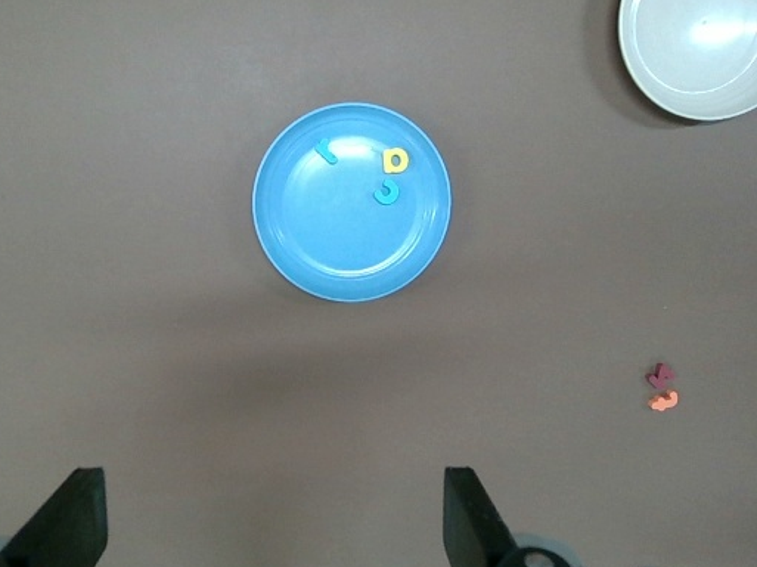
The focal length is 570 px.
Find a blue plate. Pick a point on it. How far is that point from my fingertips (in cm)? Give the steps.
Where the fingertips would meet: pixel (277, 479), depth: about 16.4 cm
Blue plate: pixel (338, 235), depth: about 58.9 cm
Ahead = object depth - fingertip depth = 58.9 - 16.4 = 42.5 cm
Right of the fingertips: about 3.7 cm
Down from the fingertips: about -9.1 cm
Straight-line distance = sqrt(ahead^2 + right^2 + down^2) = sqrt(42.5^2 + 3.7^2 + (-9.1)^2) = 43.6 cm
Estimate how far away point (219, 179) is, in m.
0.584
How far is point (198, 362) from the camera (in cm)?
61.5
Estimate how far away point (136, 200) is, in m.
0.584
